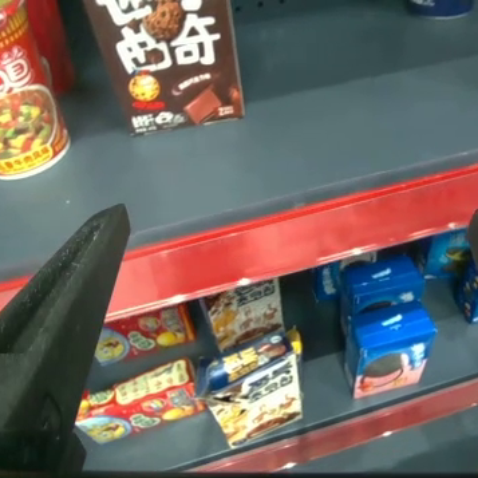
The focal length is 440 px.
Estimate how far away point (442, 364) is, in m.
0.63
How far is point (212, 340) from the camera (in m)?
0.63
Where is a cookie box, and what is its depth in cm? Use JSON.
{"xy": [149, 401], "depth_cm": 53.6}
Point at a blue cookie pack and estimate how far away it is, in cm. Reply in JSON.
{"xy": [392, 332], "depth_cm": 53.0}
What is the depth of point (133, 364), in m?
0.62
